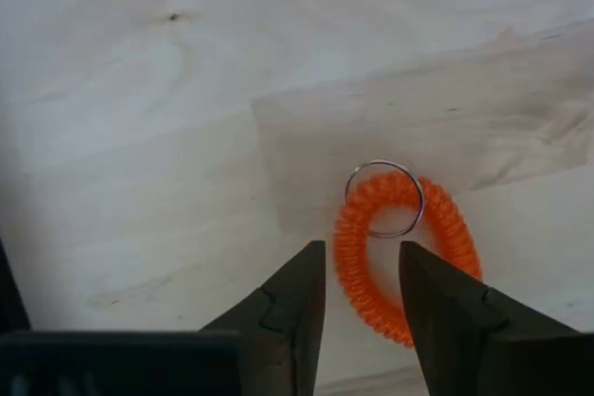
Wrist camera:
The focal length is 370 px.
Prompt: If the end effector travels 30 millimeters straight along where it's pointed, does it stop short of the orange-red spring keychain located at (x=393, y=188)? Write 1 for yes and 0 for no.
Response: 0

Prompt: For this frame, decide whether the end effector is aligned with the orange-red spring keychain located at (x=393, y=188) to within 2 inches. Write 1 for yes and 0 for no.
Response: 1

